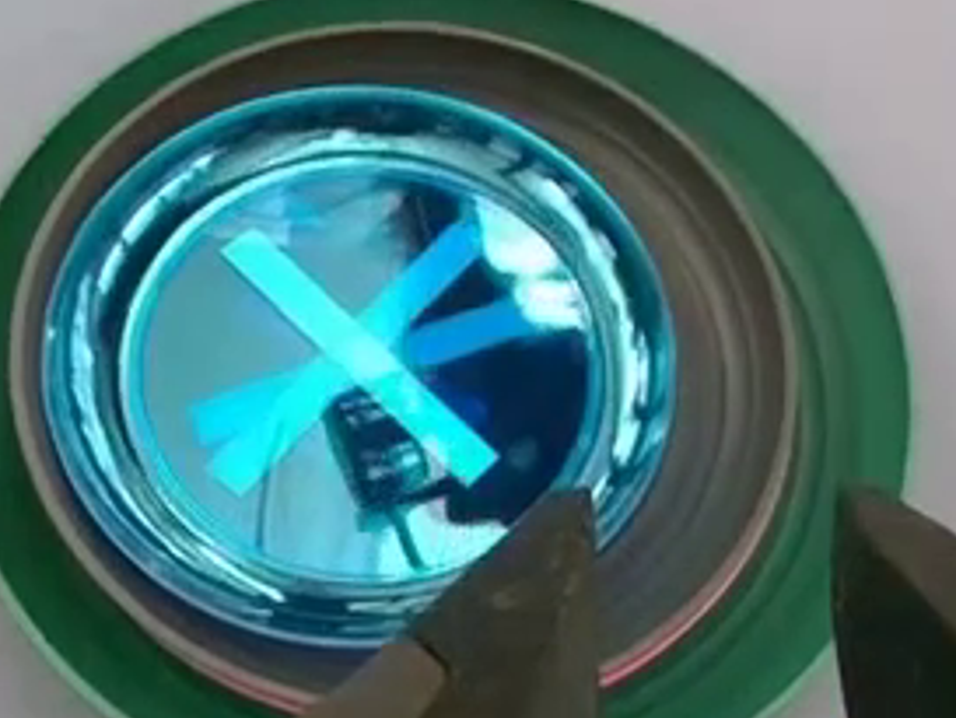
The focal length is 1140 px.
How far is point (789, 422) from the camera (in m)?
0.32
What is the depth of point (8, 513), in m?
0.27
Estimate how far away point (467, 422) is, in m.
0.31
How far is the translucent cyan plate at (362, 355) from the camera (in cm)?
30.5
